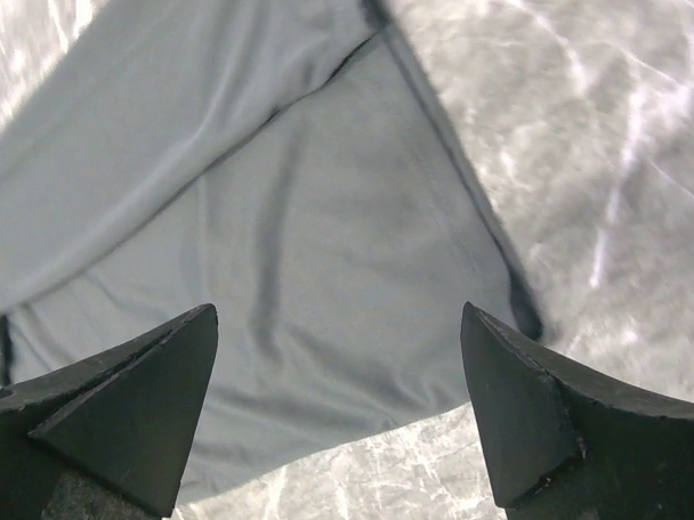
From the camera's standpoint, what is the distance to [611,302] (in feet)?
0.631

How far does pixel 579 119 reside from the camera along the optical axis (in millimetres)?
186

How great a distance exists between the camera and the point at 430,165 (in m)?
0.215

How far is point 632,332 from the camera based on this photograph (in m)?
0.191

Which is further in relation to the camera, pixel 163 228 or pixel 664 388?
pixel 163 228

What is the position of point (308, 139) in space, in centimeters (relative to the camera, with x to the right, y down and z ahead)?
(-2.0, -6.4, 23.9)

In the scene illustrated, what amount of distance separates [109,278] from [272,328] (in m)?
0.139

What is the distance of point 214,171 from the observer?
0.879 feet

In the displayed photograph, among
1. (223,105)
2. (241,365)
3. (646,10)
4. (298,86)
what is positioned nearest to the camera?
(646,10)

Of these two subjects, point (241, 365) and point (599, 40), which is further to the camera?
point (241, 365)

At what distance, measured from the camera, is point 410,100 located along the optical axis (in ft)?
0.700

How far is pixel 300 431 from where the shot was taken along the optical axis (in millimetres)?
274

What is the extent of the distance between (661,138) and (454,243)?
0.093 m

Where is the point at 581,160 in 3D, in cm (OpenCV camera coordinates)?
(10.0, -4.2, 18.8)

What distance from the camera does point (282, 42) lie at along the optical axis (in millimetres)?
236

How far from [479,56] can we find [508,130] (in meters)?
0.035

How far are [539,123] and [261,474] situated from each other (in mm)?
264

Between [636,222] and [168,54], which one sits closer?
[636,222]

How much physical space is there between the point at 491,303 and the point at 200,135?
0.626 feet

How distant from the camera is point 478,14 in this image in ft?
0.640

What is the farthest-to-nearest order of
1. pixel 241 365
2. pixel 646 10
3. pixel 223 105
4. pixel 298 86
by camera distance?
pixel 241 365
pixel 223 105
pixel 298 86
pixel 646 10

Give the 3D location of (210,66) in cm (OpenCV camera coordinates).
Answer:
(-7.8, -11.1, 25.7)

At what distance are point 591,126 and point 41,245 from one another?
379mm
